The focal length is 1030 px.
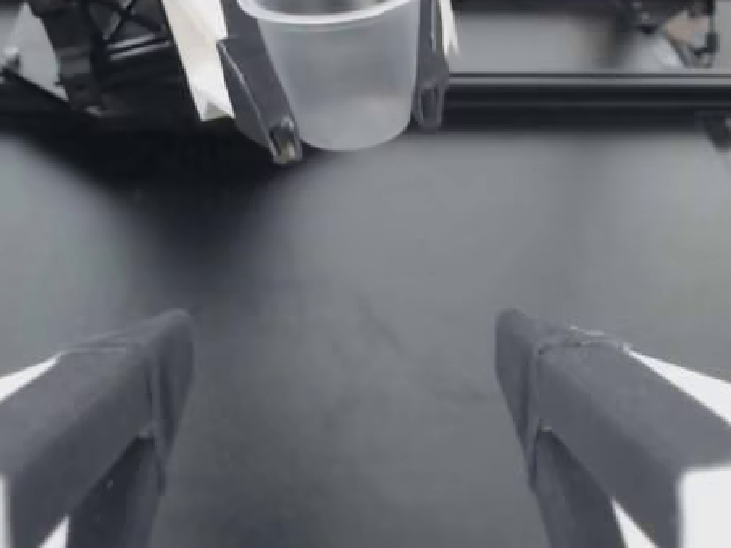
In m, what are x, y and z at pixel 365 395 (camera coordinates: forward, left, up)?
(0.413, 0.000, -0.049)

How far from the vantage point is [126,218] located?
19.81 inches

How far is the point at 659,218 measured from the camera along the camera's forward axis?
516mm

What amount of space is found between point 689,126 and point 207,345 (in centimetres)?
31.9

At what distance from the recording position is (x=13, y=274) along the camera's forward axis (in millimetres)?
467

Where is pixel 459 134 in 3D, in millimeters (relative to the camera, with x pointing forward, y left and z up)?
(575, -52, 78)

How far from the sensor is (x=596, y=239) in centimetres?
50.1

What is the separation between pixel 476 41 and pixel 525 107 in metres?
0.092

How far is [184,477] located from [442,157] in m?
0.250

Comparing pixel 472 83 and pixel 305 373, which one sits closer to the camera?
pixel 305 373

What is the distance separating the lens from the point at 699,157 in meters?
0.566

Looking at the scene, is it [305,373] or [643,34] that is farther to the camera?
[643,34]

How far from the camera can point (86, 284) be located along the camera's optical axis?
46.3 centimetres

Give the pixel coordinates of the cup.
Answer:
[342, 39]

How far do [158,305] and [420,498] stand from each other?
15.2 centimetres

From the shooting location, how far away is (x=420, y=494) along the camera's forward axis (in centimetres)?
37.4

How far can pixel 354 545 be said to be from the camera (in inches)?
14.01
